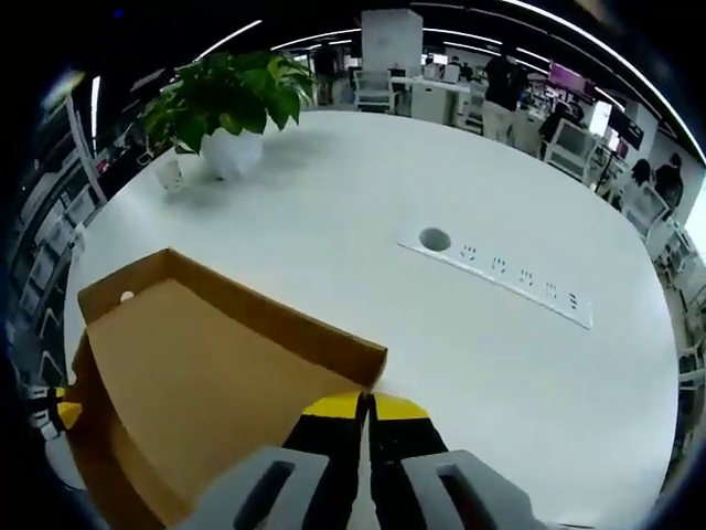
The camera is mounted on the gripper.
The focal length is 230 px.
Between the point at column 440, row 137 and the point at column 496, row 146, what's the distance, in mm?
194 mm.

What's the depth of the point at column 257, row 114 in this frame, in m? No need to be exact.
0.32 m.

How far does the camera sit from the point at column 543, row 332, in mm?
202 mm.

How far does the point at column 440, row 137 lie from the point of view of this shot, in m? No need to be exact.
0.54 m.

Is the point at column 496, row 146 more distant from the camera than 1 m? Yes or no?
No.

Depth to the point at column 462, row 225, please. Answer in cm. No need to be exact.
30 cm.

